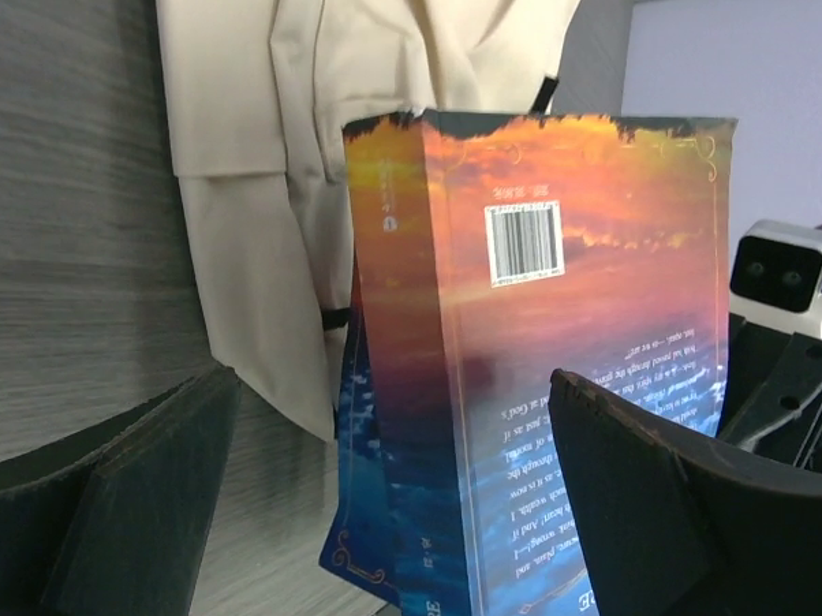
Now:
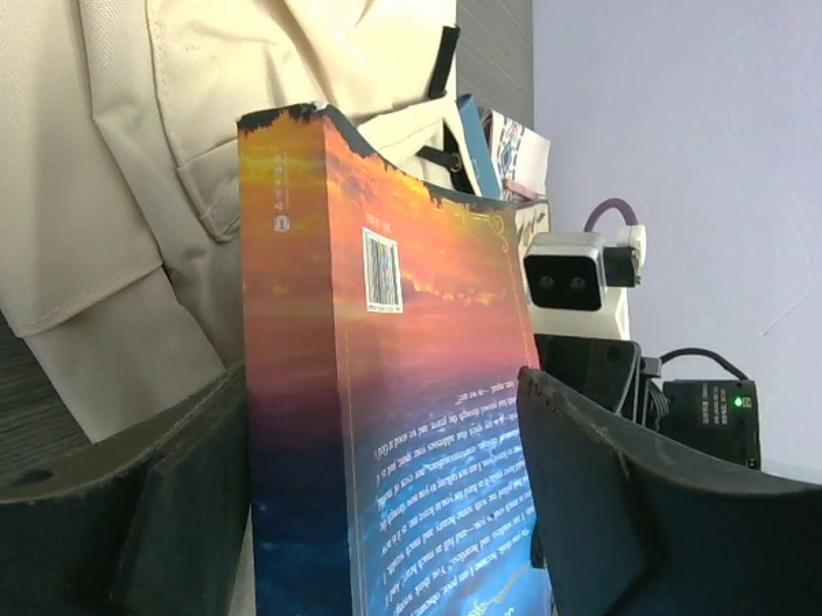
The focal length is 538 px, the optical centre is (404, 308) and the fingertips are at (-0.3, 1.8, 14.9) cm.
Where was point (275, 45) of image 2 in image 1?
[410, 38]
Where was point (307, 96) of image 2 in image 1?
[425, 89]
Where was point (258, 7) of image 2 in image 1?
[405, 6]
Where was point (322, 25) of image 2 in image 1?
[449, 36]
